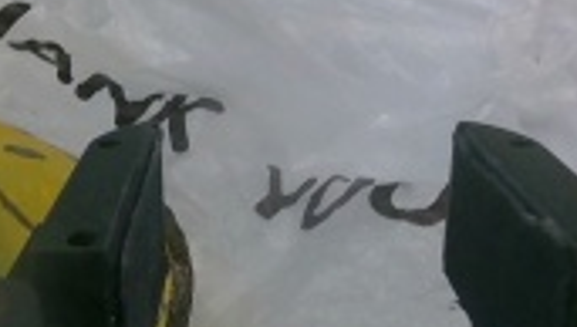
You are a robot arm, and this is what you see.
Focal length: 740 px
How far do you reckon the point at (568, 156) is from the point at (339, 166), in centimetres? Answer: 7.9 centimetres
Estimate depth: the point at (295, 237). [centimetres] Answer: 23.8 centimetres
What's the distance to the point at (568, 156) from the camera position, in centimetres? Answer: 25.9 centimetres
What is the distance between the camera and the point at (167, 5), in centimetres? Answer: 32.9 centimetres
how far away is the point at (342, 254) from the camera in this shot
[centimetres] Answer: 23.3 centimetres
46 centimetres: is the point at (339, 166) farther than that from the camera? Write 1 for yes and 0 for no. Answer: 0
